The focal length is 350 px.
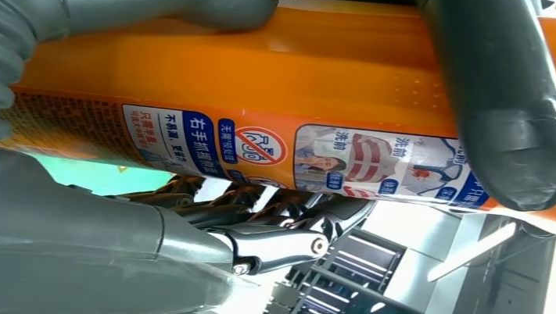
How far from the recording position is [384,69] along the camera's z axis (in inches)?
3.68

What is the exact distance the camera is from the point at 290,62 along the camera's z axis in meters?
0.098

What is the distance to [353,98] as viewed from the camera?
97mm

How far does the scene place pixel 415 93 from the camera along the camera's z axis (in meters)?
0.094

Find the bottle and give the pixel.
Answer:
(271, 75)

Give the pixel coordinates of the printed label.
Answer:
(317, 158)

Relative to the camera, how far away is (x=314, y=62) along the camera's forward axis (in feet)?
0.318

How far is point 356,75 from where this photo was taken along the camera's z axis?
95mm
